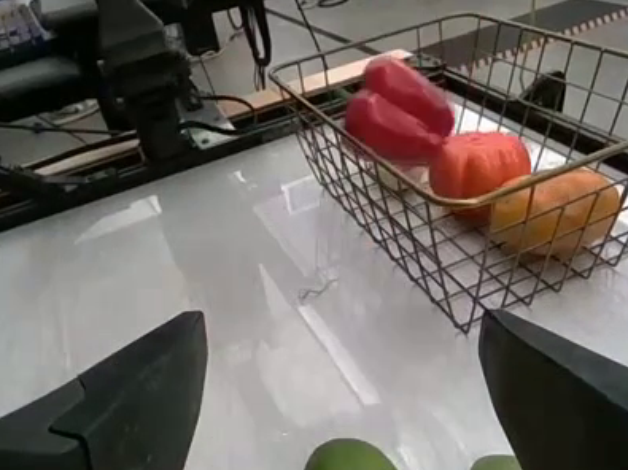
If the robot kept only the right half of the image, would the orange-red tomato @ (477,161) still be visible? Yes
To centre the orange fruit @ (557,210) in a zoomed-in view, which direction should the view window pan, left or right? Right
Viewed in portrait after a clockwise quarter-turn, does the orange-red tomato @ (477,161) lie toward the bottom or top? Bottom
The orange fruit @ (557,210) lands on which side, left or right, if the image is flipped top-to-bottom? Right
